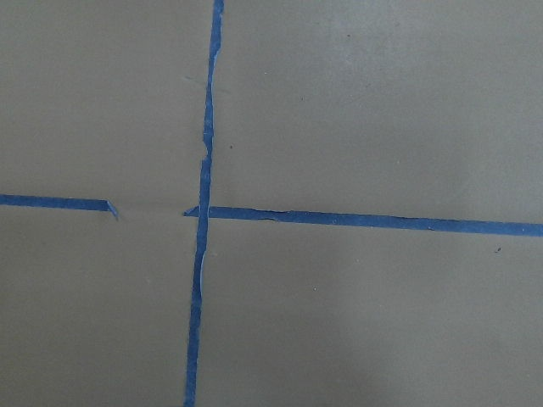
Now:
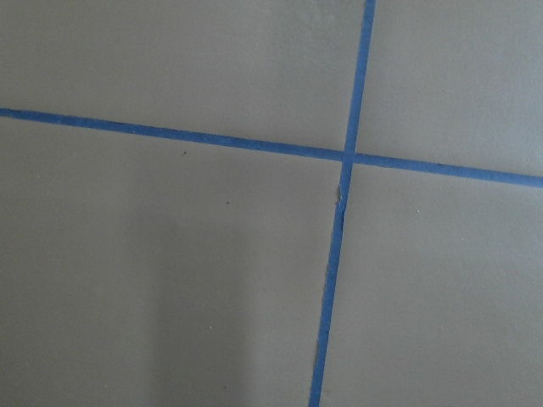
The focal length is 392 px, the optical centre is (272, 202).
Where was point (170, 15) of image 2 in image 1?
[457, 81]
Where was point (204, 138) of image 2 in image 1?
[519, 229]
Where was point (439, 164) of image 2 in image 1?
out of view
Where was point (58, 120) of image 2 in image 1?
[332, 220]
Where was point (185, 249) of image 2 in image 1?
[510, 368]
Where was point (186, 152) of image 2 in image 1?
[497, 247]
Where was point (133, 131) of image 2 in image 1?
[427, 226]
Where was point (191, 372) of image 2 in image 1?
out of view
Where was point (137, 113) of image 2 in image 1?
[429, 204]
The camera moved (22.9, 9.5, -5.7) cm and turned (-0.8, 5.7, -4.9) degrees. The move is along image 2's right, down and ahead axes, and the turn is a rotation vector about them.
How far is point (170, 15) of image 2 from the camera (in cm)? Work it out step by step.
Match in image 1: (457, 81)
Lens distortion: small
With the camera's turn undone = (457, 81) rotated by (0.8, -5.7, 4.9) degrees = (421, 94)
Parallax in x = 421 − 170 = 251 px
Pixels from centre = 421 − 272 = 149 px
Depth = (focal length × move right − pixels from centre × move ahead) / parallax = (392 × 22.9 − 149 × (-5.7)) / 251 = (8976.8 − (-849.3)) / 251 = 9826.1 / 251 = 39.1 cm
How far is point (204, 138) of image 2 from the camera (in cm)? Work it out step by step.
Match in image 1: (519, 229)
Lens distortion: small
With the camera's turn undone = (519, 229) rotated by (0.8, -5.7, 4.9) degrees = (465, 240)
Parallax in x = 465 − 204 = 261 px
Pixels from centre = 465 − 272 = 193 px
Depth = (focal length × move right − pixels from centre × move ahead) / parallax = (392 × 22.9 − 193 × (-5.7)) / 261 = (8976.8 − (-1100.1)) / 261 = 10076.9 / 261 = 38.6 cm
